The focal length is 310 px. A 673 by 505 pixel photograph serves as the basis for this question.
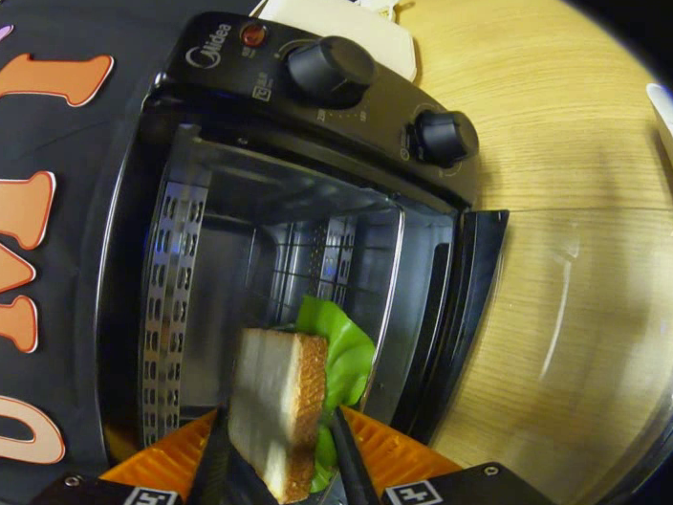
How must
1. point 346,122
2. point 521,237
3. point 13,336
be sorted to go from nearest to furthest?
point 346,122 < point 521,237 < point 13,336

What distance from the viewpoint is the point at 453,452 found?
0.509ft

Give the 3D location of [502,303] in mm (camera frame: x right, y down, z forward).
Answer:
(103, 31, 171)

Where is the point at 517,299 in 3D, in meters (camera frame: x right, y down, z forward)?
(0.110, 0.028, 0.164)

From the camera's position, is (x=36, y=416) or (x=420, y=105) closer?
(x=420, y=105)

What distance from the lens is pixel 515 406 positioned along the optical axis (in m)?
0.14

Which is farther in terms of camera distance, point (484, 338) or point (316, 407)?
point (484, 338)

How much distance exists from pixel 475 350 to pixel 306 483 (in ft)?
0.43

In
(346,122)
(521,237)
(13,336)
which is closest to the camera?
(346,122)

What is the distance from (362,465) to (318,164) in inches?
4.97

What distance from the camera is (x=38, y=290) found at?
0.36 m

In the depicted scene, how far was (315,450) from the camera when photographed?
0.12 metres

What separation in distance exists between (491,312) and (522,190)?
3.52 inches

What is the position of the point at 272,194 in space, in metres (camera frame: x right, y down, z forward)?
(-0.035, -0.038, 0.172)

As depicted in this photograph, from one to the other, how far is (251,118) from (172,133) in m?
0.03

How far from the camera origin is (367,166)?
0.12 meters

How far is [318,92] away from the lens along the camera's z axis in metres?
0.10

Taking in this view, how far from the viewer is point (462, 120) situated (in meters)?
0.13

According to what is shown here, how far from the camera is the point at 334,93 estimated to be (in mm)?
99

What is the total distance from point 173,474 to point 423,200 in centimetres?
16.5

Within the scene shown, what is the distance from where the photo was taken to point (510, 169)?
7.12 inches

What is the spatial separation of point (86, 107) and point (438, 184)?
0.63 m

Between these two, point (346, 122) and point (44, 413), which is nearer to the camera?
point (346, 122)
